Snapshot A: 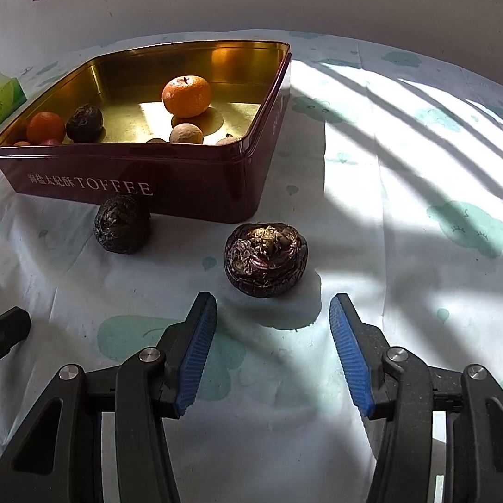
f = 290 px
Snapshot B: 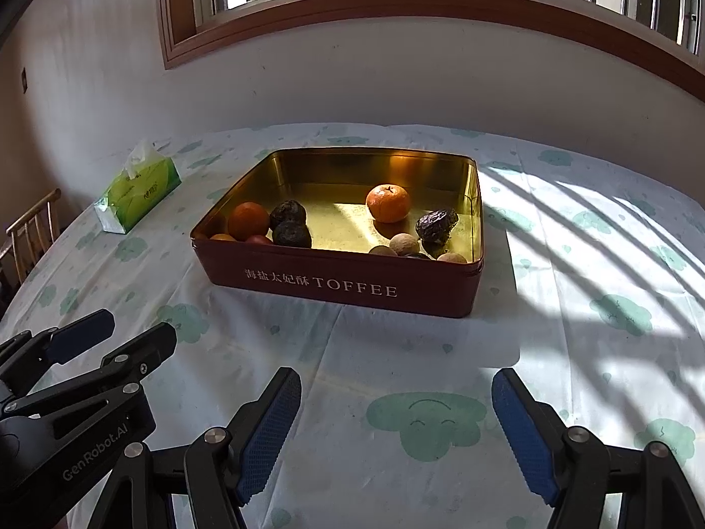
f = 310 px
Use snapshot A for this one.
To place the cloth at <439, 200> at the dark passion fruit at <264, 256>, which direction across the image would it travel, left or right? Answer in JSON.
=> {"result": "left"}
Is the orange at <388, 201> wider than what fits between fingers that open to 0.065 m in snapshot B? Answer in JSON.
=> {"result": false}
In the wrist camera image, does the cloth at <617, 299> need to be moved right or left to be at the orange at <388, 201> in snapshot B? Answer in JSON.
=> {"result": "left"}
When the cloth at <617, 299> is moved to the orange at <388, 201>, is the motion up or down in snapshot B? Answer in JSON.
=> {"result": "up"}
